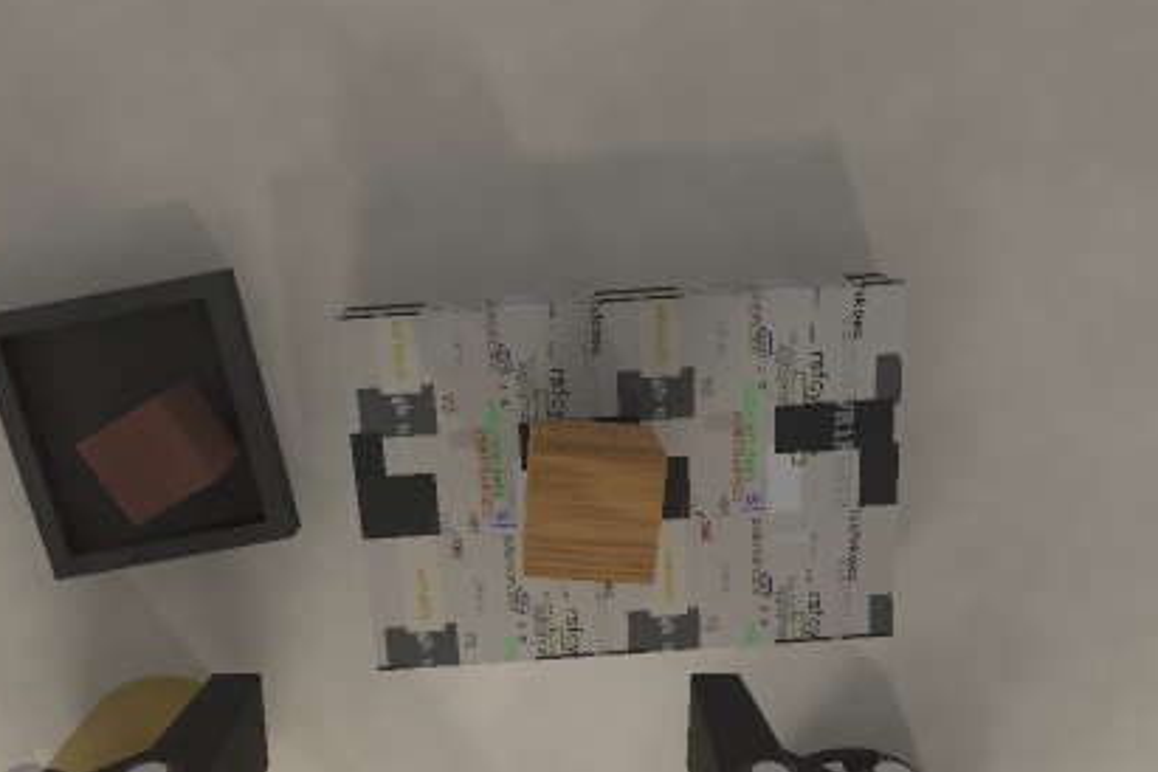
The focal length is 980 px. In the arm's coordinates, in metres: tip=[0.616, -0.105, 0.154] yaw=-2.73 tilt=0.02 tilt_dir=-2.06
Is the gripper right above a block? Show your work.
Block: at (593, 502)
Spot straight below the gripper: (503, 425)
Offset right in the image ≈ 0.029 m
Offset up in the image ≈ -0.015 m
Image right, in the arm's axes = (cos(yaw), sin(yaw)) = (cos(-2.73), sin(-2.73)) = (-0.916, -0.400)
Image up, in the arm's axes = (-sin(yaw), cos(yaw)) = (0.400, -0.916)
Move = offset right × image right + offset up × image up = 0.029 × (-0.916, -0.400) + (-0.015) × (0.400, -0.916) = (-0.033, 0.002) m
Goal = tip + move = (0.616, -0.105) + (-0.033, 0.002) = (0.583, -0.103) m
Length of the move = √((-0.033)² + 0.002²) = 0.033 m
Lined up (within 0.02 m)? 0.033 ≥ 0.02, so no
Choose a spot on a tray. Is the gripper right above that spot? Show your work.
Tray: at (105, 376)
Spot straight below the gripper: (503, 425)
Offset right in the image ≈ -0.143 m
Offset up in the image ≈ 0.013 m
Image right, in the arm's axes = (cos(yaw), sin(yaw)) = (cos(-2.73), sin(-2.73)) = (-0.916, -0.400)
Image up, in the arm's axes = (-sin(yaw), cos(yaw)) = (0.400, -0.916)
Move = offset right × image right + offset up × image up = -0.143 × (-0.916, -0.400) + 0.013 × (0.400, -0.916) = (0.136, 0.045) m
Goal = tip + move = (0.616, -0.105) + (0.136, 0.045) = (0.752, -0.060) m
Length of the move = √(0.136² + 0.045²) = 0.143 m
Lined up (within 0.02 m)? 0.143 ≥ 0.02, so no
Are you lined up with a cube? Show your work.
Cube: at (162, 452)
Spot straight below the gripper: (503, 425)
Offset right in the image ≈ -0.113 m
Offset up in the image ≈ -0.006 m
Image right, in the arm's axes = (cos(yaw), sin(yaw)) = (cos(-2.73), sin(-2.73)) = (-0.916, -0.400)
Image up, in the arm's axes = (-sin(yaw), cos(yaw)) = (0.400, -0.916)
Move = offset right × image right + offset up × image up = -0.113 × (-0.916, -0.400) + (-0.006) × (0.400, -0.916) = (0.101, 0.051) m
Goal = tip + move = (0.616, -0.105) + (0.101, 0.051) = (0.717, -0.054) m
Length of the move = √(0.101² + 0.051²) = 0.113 m
Lined up (within 0.02 m)? 0.113 ≥ 0.02, so no
